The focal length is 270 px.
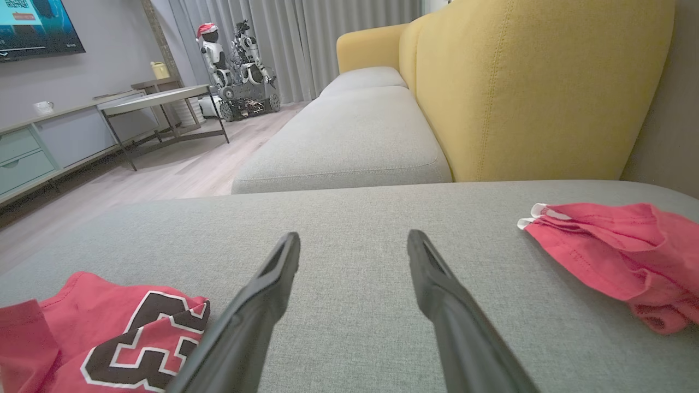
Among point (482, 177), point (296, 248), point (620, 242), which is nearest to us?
point (296, 248)

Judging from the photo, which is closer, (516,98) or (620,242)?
(620,242)

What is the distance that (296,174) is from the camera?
2.123 ft

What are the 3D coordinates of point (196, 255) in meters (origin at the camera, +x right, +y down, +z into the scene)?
(-0.195, 0.046, 0.340)

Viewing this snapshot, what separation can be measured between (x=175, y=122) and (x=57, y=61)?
1.002 m

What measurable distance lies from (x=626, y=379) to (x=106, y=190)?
94.31 inches

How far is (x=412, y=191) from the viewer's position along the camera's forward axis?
1.387 feet

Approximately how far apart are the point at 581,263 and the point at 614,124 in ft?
1.355

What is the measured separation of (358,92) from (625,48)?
1.072 meters

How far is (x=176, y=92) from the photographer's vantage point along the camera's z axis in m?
2.033

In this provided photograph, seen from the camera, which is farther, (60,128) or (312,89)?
(312,89)

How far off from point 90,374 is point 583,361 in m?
0.342

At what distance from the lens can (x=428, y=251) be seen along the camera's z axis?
96mm

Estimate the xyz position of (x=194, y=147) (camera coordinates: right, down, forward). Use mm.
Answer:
(-1347, -622, 2320)

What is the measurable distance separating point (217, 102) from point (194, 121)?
355mm

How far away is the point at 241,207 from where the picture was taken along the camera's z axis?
454 millimetres

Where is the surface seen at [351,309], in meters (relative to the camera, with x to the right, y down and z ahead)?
(0.001, 0.081, 0.241)

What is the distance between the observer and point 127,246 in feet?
1.278

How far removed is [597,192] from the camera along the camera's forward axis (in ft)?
1.234

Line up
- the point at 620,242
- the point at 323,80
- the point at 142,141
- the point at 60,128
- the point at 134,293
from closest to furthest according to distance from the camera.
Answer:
the point at 620,242, the point at 134,293, the point at 60,128, the point at 142,141, the point at 323,80

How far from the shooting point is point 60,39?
1.931 meters

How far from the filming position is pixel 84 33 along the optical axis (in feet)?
7.005

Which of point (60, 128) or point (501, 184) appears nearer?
point (501, 184)
